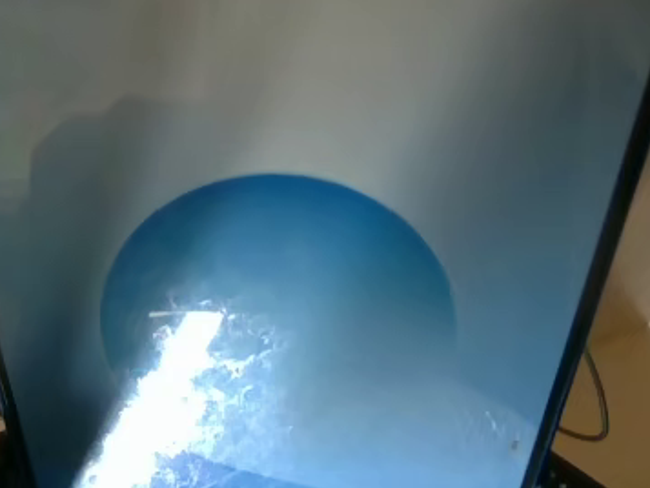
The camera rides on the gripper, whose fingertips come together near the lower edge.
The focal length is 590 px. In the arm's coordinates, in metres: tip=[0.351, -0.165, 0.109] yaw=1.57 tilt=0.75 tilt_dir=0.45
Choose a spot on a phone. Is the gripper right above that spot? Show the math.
Phone: at (288, 148)
Spot straight below the gripper: (273, 483)
Error right in the picture ≈ 0.014 m
Error up in the picture ≈ 0.042 m
Picture right, in the arm's axes = (cos(yaw), sin(yaw)) = (cos(1.57), sin(1.57)) = (0.001, 1.000)
Picture up, in the arm's axes = (-sin(yaw), cos(yaw)) = (-1.000, 0.001)
Move = error right × picture right + error up × picture up = 0.014 × (0.001, 1.000) + 0.042 × (-1.000, 0.001) = (-0.042, 0.014) m
New position = tip + move = (0.351, -0.165) + (-0.042, 0.014) = (0.309, -0.151) m
Length of the move = √((-0.042)² + 0.014²) = 0.044 m
Lined up (within 0.02 m)? 0.044 ≥ 0.02, so no
